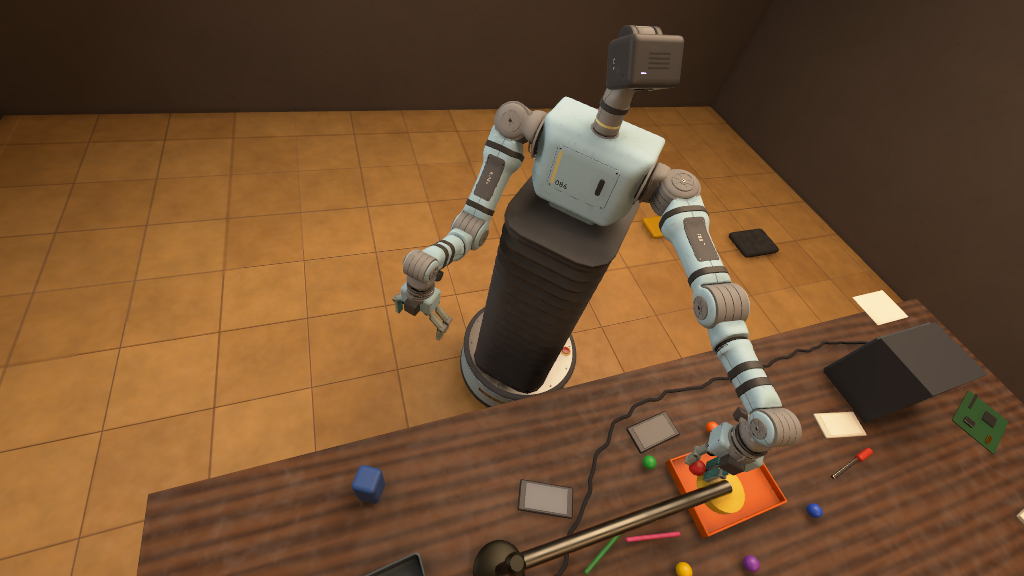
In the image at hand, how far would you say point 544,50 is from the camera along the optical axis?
3.093 metres

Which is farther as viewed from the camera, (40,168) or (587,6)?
(587,6)

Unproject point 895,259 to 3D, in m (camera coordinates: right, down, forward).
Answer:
(2.615, -0.194, 2.842)

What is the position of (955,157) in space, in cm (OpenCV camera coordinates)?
(264.4, -77.8, 248.5)

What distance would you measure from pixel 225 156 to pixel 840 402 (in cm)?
322.7

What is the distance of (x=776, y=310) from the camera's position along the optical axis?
2567 millimetres

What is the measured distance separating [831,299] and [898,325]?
130.3cm

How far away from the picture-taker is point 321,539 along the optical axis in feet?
2.853

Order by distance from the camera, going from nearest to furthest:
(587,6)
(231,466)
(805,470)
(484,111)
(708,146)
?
(805,470), (231,466), (587,6), (484,111), (708,146)

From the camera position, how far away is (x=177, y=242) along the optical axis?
210.0 cm

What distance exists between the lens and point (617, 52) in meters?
0.794

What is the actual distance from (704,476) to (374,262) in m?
1.855

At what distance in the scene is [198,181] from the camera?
7.747 ft

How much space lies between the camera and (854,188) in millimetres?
3009

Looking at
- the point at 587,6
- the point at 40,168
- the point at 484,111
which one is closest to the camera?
the point at 40,168

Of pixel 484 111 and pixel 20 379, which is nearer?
pixel 20 379

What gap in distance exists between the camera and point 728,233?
9.634 feet

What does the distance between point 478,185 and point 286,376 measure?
1.322 meters

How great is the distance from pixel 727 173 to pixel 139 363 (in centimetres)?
390.8

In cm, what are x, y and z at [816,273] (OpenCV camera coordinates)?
(208.0, -9.9, 284.7)

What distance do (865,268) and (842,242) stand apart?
0.250 metres

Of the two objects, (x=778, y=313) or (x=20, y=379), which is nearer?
(x=20, y=379)

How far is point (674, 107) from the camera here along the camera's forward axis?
12.886 feet
